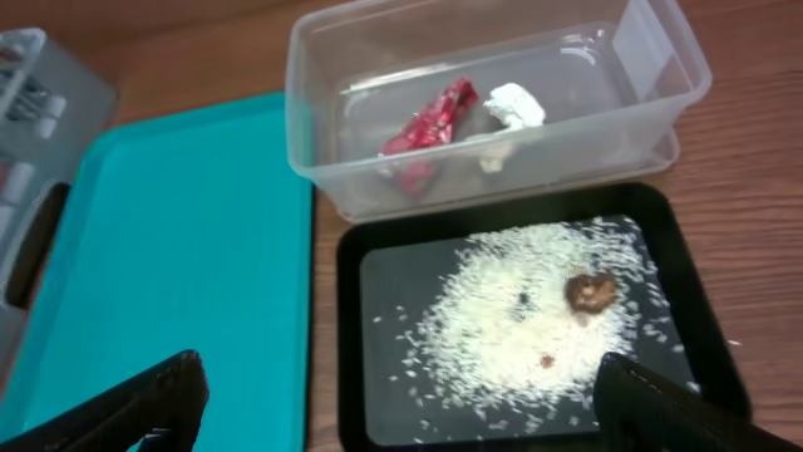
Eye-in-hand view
Checking alignment with the red-and-silver candy wrapper: does the arm go left or right?
Answer:
right
Give me the side offset to the black tray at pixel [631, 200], measured from the fingertips. Measure in cm.
Answer:
19.3cm right
Tool tip moves 60cm along its heading. Still short of the red-and-silver candy wrapper afterwards?
Answer:
no
